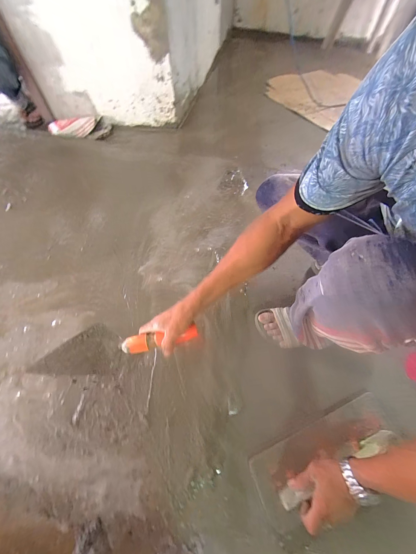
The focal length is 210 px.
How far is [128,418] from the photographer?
0.485 meters

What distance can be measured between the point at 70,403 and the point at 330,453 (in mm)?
588

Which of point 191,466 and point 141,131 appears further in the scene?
point 141,131

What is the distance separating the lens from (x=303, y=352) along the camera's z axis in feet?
1.863

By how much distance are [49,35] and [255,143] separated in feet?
3.499

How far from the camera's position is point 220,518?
41.3cm

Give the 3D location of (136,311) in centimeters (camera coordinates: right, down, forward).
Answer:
(-20.6, 9.8, 63.4)

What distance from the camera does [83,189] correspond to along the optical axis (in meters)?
0.903

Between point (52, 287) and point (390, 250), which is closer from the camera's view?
point (390, 250)

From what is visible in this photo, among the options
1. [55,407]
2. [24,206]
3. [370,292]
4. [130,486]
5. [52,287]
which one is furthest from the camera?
[24,206]

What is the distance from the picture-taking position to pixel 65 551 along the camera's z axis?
433 millimetres

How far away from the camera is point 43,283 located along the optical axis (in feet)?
2.176

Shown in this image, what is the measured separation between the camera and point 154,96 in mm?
1051

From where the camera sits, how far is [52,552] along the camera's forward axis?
0.433m

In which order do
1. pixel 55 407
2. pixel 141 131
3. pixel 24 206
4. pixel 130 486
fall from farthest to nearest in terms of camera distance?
pixel 141 131 → pixel 24 206 → pixel 55 407 → pixel 130 486

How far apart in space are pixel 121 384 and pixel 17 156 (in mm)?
1173

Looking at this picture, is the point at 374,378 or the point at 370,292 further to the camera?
the point at 374,378

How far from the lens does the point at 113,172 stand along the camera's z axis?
3.094 feet

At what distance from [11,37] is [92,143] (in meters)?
0.548

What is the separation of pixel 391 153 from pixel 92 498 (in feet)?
2.312

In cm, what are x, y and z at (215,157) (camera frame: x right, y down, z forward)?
(3.9, -59.0, 104.8)

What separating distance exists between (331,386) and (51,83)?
1799mm

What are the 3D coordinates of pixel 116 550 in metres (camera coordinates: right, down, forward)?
(-0.172, 0.515, 0.419)
